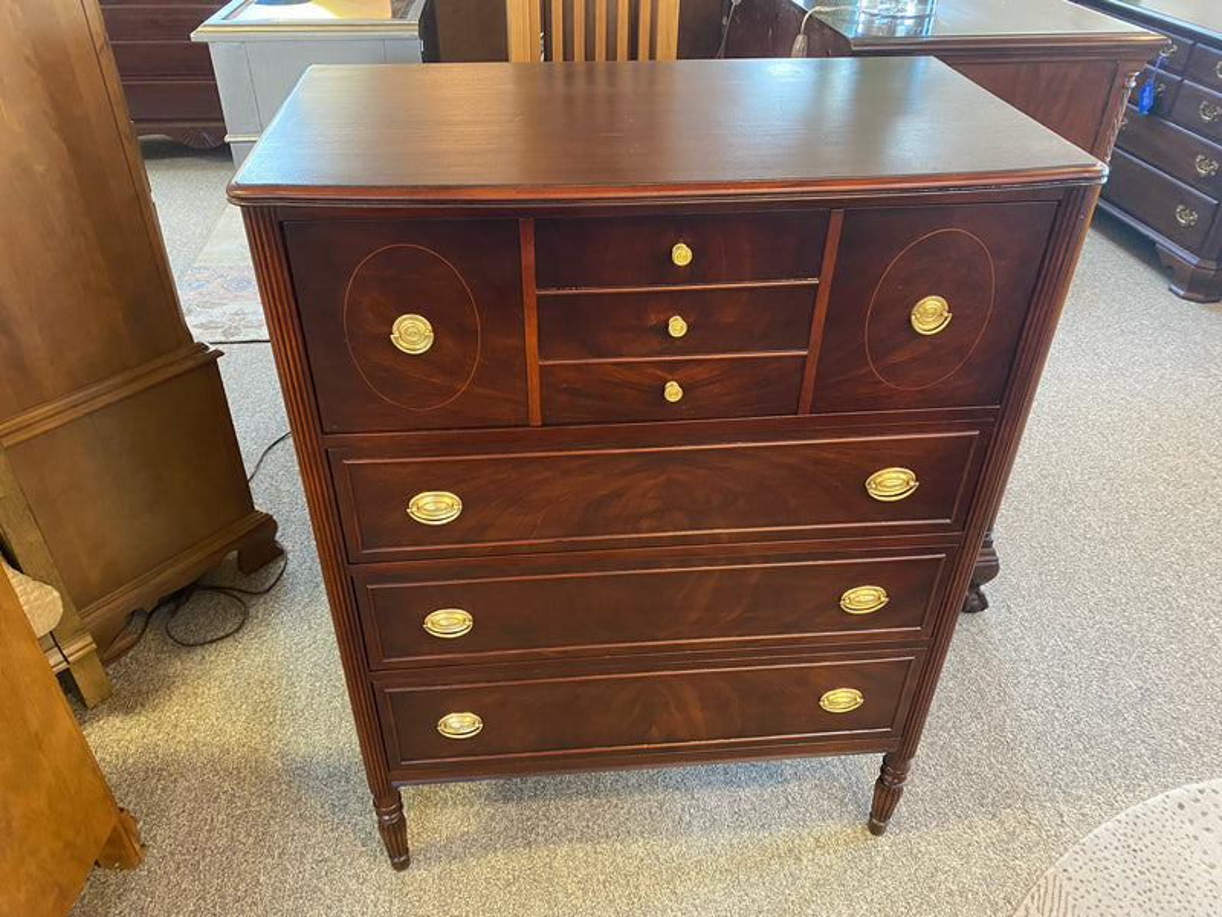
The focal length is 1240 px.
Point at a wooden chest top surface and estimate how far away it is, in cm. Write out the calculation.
Location: (645, 132)
Endpoints: (254, 150), (1091, 156)
Apparent size = √((1091 − 254)² + (156 − 150)²) = 837 px
Real size ≈ 92.3 cm
Depth = focal length × real size / apparent size = 1240 × 92.3 / 837 = 136.7 cm
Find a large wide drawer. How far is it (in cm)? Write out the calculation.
Location: (651, 492)
Endpoints: (344, 506), (972, 479)
Apparent size = √((972 − 344)² + (506 − 479)²) = 629 px
Real size ≈ 73.2 cm
Depth = focal length × real size / apparent size = 1240 × 73.2 / 629 = 144.3 cm
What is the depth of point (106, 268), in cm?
184.2
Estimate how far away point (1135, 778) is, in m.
1.898
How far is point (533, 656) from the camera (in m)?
1.564
